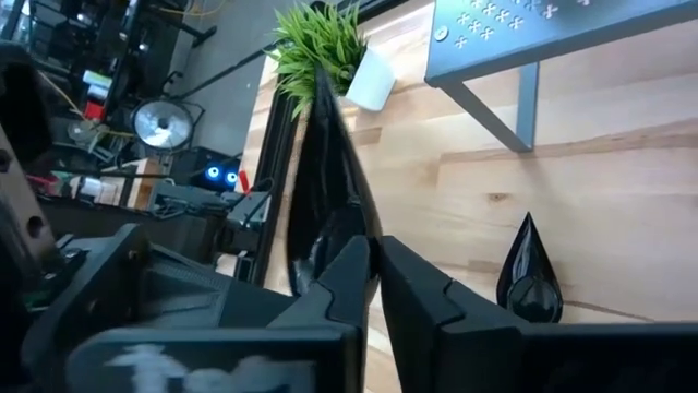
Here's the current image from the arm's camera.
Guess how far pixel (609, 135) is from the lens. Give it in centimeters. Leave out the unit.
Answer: 27.8
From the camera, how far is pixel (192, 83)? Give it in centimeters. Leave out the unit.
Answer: 414.4
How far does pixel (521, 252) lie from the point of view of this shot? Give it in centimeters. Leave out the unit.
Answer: 28.6
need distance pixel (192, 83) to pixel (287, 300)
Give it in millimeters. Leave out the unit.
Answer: 4589
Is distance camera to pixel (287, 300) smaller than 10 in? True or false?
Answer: True
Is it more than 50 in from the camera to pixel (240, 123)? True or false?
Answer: True
